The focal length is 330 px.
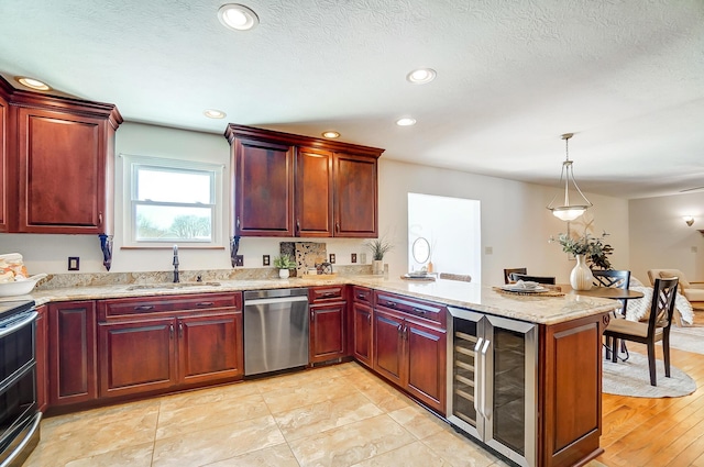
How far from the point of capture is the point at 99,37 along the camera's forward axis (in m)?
1.90

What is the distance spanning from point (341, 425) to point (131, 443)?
1.35 m

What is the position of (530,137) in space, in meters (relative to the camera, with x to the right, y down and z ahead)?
(1.93, -1.03, 3.60)

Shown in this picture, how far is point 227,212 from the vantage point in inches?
141

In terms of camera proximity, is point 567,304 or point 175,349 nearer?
point 567,304

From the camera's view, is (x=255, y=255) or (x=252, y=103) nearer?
(x=252, y=103)

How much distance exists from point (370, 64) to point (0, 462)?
3006 mm

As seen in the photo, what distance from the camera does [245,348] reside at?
3.05 metres

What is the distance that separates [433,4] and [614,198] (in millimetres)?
8431

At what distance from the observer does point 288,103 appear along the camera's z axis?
2.81 meters

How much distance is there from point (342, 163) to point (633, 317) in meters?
4.97

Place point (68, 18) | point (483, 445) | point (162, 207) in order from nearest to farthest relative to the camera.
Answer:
point (68, 18), point (483, 445), point (162, 207)

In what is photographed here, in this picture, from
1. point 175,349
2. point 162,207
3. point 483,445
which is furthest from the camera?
point 162,207

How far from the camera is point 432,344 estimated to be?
240cm

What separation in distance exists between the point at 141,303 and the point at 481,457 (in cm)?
268

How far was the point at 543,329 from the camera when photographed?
5.64ft

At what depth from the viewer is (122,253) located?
3162 millimetres

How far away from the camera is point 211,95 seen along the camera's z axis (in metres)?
2.64

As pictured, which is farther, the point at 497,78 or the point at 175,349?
the point at 175,349

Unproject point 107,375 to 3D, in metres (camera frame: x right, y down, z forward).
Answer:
(-1.90, 1.10, 2.59)

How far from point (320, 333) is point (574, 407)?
2.18 meters

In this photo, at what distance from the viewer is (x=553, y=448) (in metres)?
1.77

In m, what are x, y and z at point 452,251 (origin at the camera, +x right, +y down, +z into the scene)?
(1.75, 0.31, 5.79)
